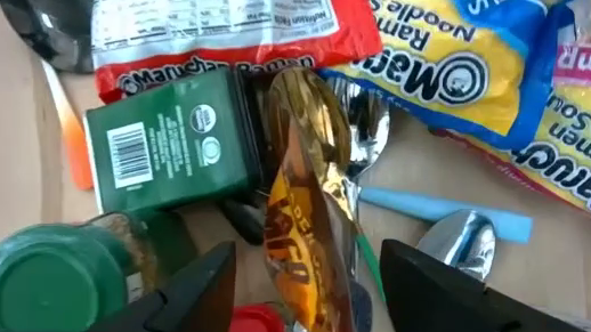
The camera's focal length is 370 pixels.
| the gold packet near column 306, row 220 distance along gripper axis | 4.3cm |
